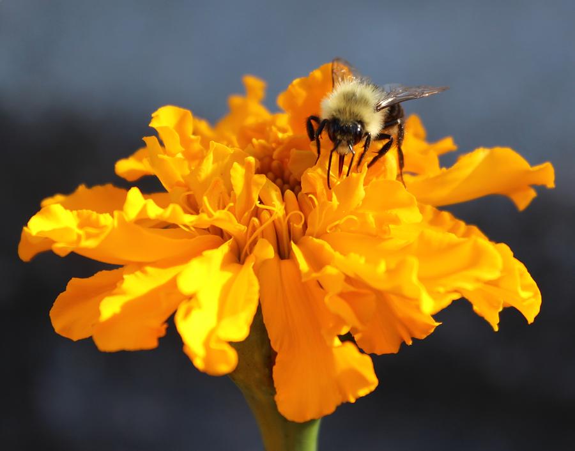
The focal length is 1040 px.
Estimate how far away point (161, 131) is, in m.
0.093
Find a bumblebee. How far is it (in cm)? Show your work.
Location: (362, 115)
Endpoints: (310, 140), (446, 87)
Apparent size = sqrt((446 - 310)^2 + (140 - 87)^2) = 146 px
Actual size: about 1.4 cm
Distance from the camera = focal length * actual size / apparent size = 1040 * 1.4 / 146 = 10.0 cm
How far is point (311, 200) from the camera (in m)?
0.092
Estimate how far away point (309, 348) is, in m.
0.084
